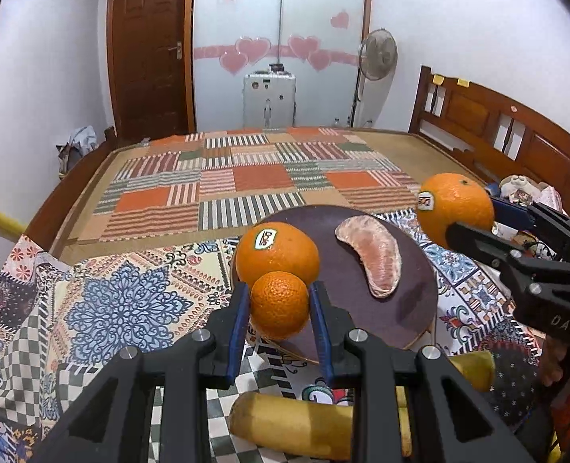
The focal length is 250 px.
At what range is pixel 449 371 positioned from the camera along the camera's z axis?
56 millimetres

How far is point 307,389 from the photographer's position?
152mm

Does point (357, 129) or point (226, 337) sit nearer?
point (226, 337)

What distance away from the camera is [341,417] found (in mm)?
103

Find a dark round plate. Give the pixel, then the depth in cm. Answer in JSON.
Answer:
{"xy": [407, 308], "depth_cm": 19.2}

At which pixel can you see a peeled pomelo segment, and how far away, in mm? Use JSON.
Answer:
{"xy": [375, 261], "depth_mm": 223}

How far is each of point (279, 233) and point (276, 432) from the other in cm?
13.6

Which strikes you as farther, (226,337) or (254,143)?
(254,143)

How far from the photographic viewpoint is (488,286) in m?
0.22

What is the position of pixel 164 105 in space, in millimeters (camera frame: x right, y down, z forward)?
(-1246, -1299, 2076)

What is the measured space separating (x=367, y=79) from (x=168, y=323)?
2175 millimetres

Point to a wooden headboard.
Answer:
(499, 128)

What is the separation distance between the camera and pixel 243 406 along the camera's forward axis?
0.12m

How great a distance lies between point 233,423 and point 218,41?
212.0 cm

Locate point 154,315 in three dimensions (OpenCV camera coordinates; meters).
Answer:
(-0.118, 0.077, 0.191)

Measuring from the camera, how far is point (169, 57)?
1.77m

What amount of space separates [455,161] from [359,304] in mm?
1429

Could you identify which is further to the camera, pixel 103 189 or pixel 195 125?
pixel 195 125

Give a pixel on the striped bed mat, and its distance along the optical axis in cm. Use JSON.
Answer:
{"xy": [249, 181], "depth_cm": 76.1}

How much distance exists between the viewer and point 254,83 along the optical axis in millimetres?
1442

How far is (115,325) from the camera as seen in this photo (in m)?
0.18

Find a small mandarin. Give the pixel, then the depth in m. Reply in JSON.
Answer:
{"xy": [280, 308], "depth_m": 0.114}
